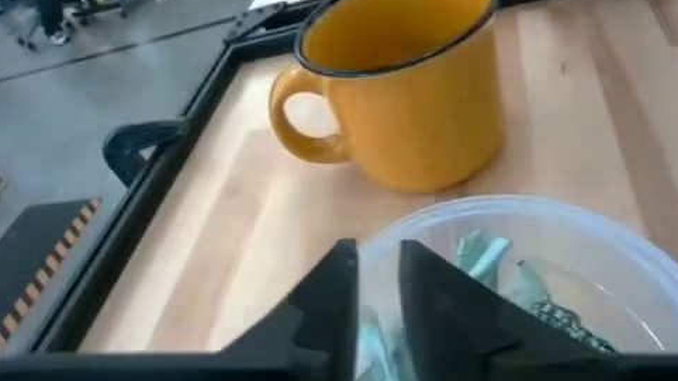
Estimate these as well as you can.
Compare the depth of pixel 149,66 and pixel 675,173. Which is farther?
Probably pixel 149,66.
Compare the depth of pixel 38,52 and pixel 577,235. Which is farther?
Probably pixel 38,52.
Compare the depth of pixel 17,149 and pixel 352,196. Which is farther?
Probably pixel 17,149.
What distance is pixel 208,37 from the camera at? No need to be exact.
Close to 2.9m.
